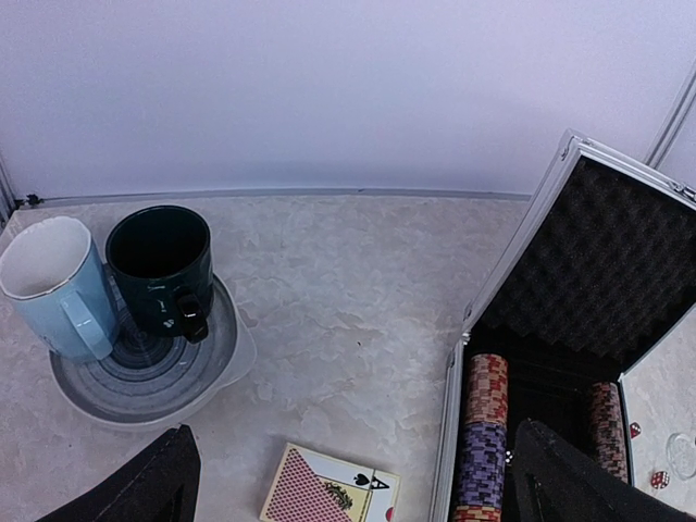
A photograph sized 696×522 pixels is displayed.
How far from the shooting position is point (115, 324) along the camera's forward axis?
0.936ft

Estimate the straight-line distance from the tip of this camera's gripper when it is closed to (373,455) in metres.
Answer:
0.222

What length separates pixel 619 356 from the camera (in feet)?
1.059

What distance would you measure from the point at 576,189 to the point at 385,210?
12.39 inches

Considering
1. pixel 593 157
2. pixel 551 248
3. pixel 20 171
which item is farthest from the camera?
pixel 20 171

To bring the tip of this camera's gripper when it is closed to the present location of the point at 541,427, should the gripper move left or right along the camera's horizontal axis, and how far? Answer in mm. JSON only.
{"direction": "right", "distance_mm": 47}

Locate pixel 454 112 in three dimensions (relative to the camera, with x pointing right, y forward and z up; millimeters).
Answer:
(143, 485, 203)

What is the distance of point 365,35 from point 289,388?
381mm

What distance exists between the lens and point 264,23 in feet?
1.164

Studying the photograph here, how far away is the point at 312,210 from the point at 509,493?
1.269 feet

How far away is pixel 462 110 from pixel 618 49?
294mm

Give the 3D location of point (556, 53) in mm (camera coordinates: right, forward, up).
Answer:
(291, 431, 292)

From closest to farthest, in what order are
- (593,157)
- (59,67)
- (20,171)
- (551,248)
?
(593,157) → (551,248) → (59,67) → (20,171)

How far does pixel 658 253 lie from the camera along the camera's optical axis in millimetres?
220

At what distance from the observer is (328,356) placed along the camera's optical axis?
0.348 m

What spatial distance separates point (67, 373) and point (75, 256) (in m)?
0.108

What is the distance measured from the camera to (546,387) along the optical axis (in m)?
0.333

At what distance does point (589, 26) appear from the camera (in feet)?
1.314

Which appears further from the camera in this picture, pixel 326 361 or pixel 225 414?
pixel 326 361

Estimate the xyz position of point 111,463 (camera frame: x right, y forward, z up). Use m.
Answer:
(-0.189, 0.236, -0.161)

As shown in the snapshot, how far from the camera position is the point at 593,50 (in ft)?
1.409

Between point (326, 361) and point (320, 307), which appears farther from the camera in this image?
point (320, 307)

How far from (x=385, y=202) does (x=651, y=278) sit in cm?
35.7

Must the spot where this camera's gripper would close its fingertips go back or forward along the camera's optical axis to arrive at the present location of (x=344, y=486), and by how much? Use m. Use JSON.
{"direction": "forward", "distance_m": 0.154}

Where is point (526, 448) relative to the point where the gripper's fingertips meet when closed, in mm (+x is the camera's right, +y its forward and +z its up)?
(45, -9, 2)

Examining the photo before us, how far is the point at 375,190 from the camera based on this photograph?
555 mm

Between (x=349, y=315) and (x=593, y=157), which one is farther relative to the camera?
(x=349, y=315)
